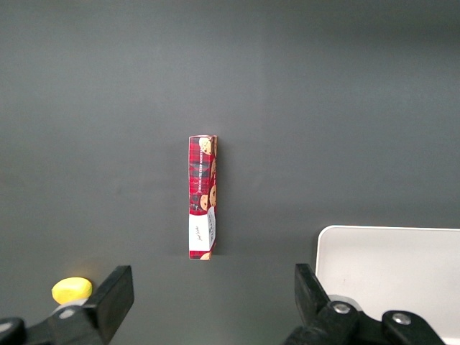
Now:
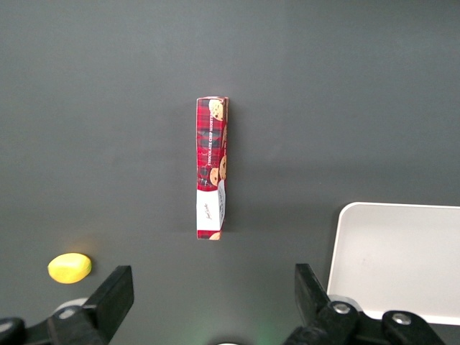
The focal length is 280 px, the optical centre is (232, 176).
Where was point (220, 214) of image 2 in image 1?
[209, 236]
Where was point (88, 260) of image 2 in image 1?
[90, 283]
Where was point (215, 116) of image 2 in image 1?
[205, 151]
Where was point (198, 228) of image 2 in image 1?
[190, 248]
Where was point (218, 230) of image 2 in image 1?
[208, 250]
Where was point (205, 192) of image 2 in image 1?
[196, 216]
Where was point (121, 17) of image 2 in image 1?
[128, 73]
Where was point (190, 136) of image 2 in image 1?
[184, 168]
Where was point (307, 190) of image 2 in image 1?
[289, 215]
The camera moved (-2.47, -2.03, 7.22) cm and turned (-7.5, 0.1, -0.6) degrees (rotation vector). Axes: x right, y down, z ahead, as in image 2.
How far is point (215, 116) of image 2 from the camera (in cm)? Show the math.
Same point in image 1: (205, 151)
Lens distortion: small
Corrected for the turn = (205, 151) rotated by (7.5, -0.1, 0.6) degrees = (204, 113)
Shift in x = 204 - 215 = -11 px
Pixels from centre = 204 - 232 = -28 px
Depth = (focal length × move right - pixels from centre × move ahead) / shift = (280 × (-2.47) - (-28) × 7.22) / (-11) = (-691.6 - (-202.16)) / (-11) = -489.44 / (-11) = 44.5 cm
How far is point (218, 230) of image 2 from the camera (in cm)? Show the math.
Same point in image 1: (208, 250)
Lens distortion: small
Corrected for the turn = (208, 250) rotated by (7.5, -0.1, 0.6) degrees = (208, 212)
Shift in y = 212 - 230 = -18 px
Pixels from centre = 212 - 176 = 36 px
Depth = (focal length × move down - pixels from centre × move ahead) / shift = (280 × (-2.03) - 36 × 7.22) / (-18) = (-568.4 - 259.92) / (-18) = -828.32 / (-18) = 46.0 cm
